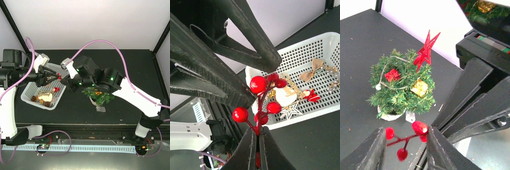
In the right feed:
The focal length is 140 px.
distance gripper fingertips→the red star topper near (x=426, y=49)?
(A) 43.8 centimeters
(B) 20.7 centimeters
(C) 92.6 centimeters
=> B
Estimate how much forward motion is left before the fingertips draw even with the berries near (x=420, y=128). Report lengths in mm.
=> 6 millimeters
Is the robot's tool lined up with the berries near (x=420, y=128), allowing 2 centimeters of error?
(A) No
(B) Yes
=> B
